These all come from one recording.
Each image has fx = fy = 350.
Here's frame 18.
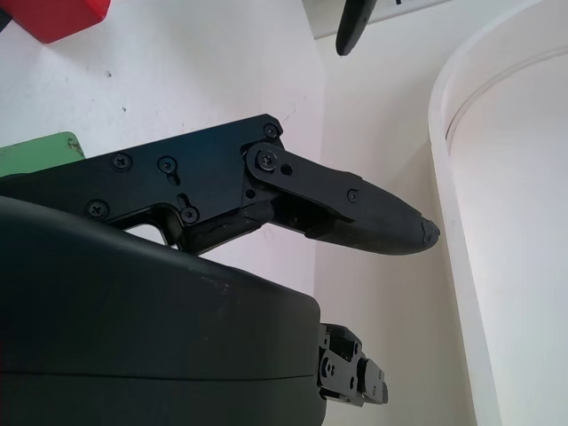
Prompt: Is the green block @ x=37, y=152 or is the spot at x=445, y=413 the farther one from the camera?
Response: the spot at x=445, y=413

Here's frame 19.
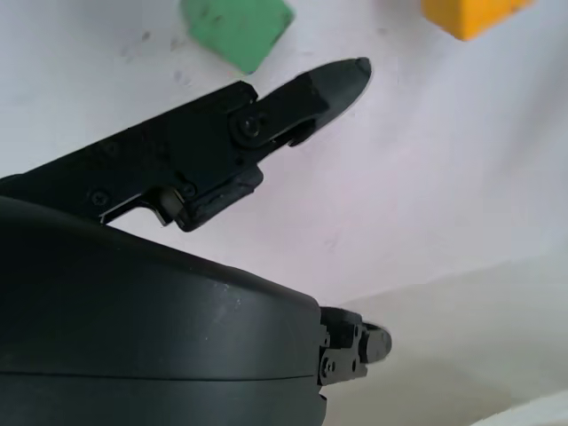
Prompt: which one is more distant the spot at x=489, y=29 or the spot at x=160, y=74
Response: the spot at x=489, y=29

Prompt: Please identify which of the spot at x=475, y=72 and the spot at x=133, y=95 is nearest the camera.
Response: the spot at x=133, y=95

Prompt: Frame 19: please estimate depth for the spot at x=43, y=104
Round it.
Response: 25 cm

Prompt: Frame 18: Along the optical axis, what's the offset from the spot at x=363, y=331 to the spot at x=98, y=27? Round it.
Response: -38 cm

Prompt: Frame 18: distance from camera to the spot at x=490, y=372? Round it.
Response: 53 cm

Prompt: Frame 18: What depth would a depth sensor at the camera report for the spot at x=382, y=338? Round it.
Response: 61 cm

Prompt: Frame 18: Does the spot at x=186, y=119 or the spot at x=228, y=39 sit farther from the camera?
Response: the spot at x=228, y=39

